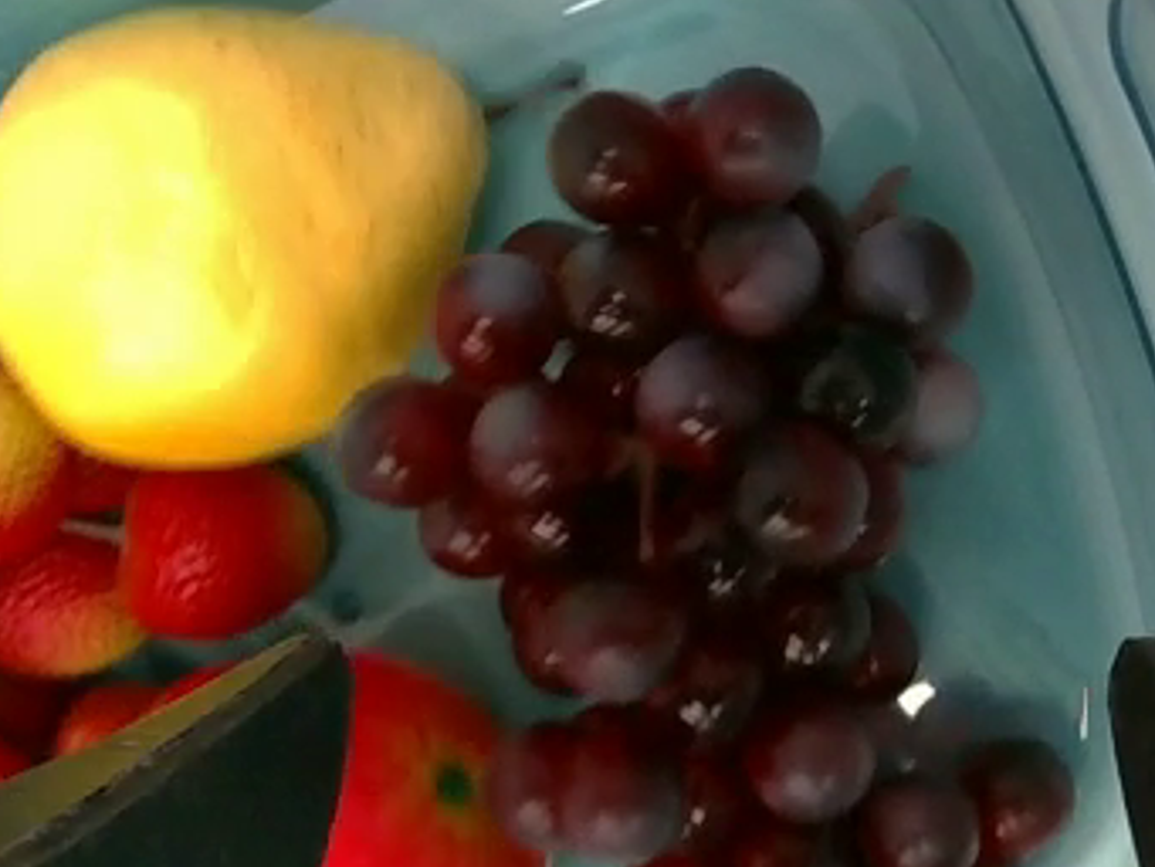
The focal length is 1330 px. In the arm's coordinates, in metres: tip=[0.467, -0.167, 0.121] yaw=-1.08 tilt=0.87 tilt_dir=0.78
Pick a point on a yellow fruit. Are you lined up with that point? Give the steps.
Yellow fruit: at (208, 208)
Where the gripper would land, going straight down: (866, 591)
Error right in the picture ≈ -0.089 m
Error up in the picture ≈ 0.058 m
Picture right, in the arm's axes = (cos(yaw), sin(yaw)) = (cos(-1.08), sin(-1.08)) = (0.471, -0.882)
Picture up, in the arm's axes = (-sin(yaw), cos(yaw)) = (0.882, 0.471)
Move = error right × picture right + error up × picture up = -0.089 × (0.471, -0.882) + 0.058 × (0.882, 0.471) = (0.009, 0.106) m
New position = tip + move = (0.467, -0.167) + (0.009, 0.106) = (0.476, -0.061) m
Length of the move = √(0.009² + 0.106²) = 0.106 m
Lined up (within 0.02 m)? 0.106 ≥ 0.02, so no
